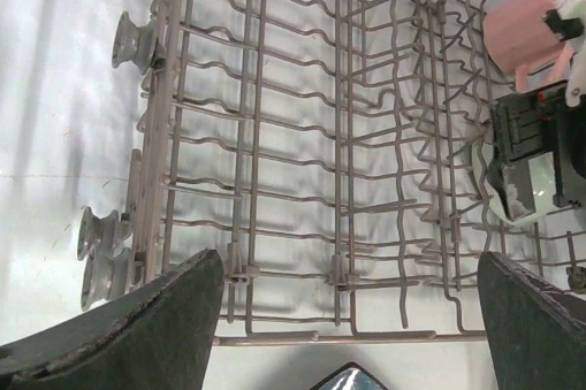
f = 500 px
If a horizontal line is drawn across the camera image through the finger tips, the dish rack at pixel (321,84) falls above it.
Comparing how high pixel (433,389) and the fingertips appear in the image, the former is lower.
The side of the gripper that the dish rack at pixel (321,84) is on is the left.
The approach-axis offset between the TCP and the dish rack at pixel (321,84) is 10.3 inches.
